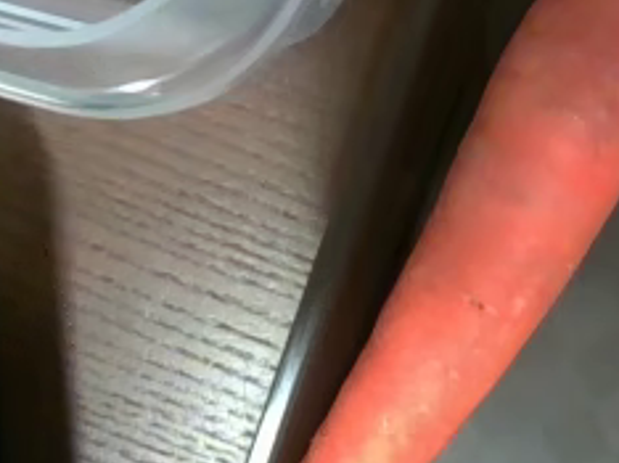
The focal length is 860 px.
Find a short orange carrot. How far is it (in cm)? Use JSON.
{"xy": [593, 67], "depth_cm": 13.5}
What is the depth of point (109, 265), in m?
0.178
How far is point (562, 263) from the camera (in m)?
0.146
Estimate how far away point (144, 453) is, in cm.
18.7
